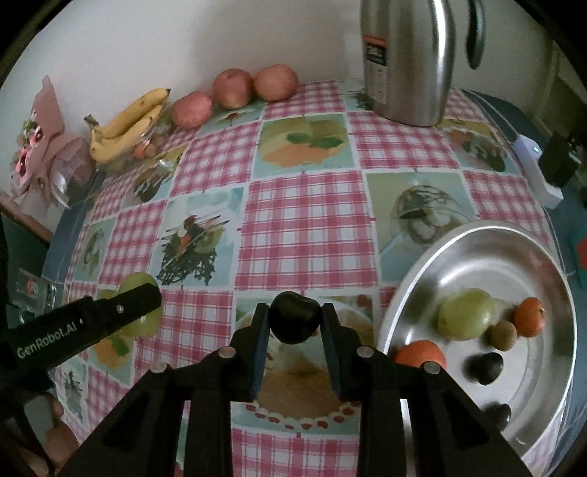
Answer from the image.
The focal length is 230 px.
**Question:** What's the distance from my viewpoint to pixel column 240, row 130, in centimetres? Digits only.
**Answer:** 29.5

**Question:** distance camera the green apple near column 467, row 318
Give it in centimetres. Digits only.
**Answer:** 11.6

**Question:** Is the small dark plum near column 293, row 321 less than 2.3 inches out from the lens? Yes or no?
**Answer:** no

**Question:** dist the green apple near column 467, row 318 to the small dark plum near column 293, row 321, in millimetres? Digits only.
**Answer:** 120

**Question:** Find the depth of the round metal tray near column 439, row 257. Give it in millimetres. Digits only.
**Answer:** 141

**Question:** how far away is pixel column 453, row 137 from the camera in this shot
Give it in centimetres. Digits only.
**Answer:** 21.8

